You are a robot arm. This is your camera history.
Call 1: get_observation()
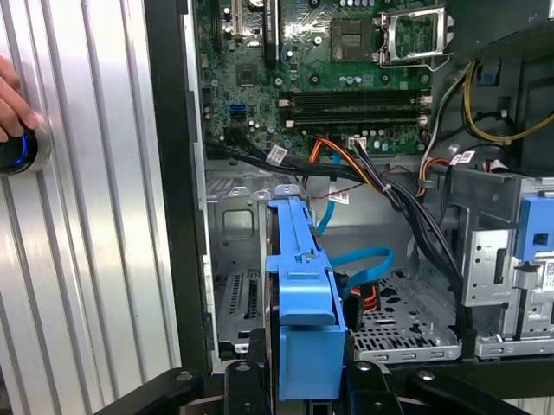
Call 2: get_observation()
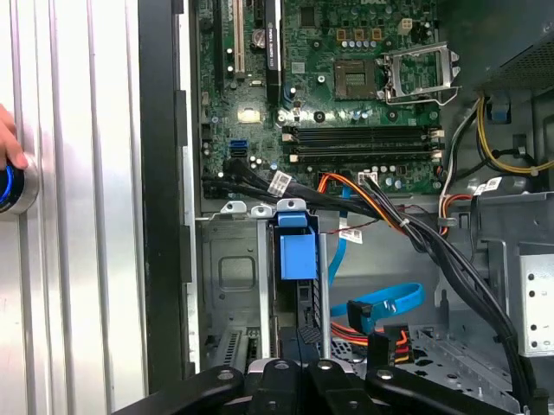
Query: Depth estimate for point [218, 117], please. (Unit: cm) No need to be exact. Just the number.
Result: 34
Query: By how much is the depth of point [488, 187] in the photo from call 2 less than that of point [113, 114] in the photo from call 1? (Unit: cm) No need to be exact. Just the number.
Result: 10
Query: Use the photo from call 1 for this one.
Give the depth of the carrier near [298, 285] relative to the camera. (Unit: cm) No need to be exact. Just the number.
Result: 11
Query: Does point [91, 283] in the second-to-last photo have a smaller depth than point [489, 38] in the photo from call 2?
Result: No.
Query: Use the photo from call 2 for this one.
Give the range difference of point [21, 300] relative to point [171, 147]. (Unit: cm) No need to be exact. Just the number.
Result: 17
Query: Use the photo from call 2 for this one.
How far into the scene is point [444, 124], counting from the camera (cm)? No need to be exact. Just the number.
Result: 36
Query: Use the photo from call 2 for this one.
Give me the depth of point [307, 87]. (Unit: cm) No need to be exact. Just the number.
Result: 35
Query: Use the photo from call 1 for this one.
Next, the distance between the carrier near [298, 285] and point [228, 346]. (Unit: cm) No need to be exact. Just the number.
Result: 18
